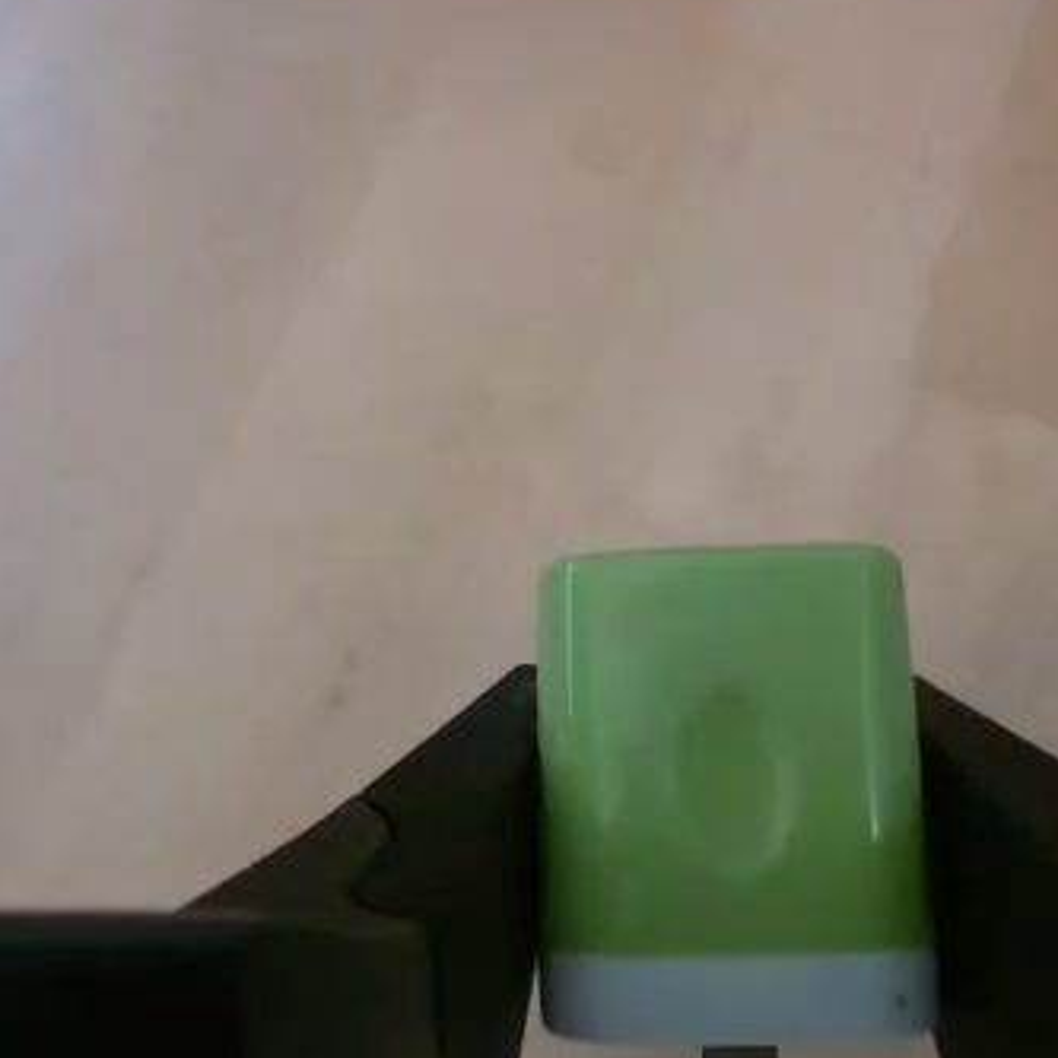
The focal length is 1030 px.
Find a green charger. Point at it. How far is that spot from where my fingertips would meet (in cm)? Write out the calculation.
Where the fingertips would meet: pixel (708, 714), depth ≈ 11.0 cm
Green charger: pixel (725, 678), depth ≈ 8.4 cm
Ahead = object depth - fingertip depth = 8.4 - 11.0 = -2.6 cm
Right of the fingertips ≈ -0.1 cm
Down from the fingertips ≈ -0.7 cm
Straight-line distance = sqrt(ahead^2 + right^2 + down^2) = sqrt((-2.6)^2 + (-0.1)^2 + (-0.7)^2) = 2.7 cm
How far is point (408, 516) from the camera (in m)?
0.150
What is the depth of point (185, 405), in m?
0.163
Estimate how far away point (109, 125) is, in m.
0.188
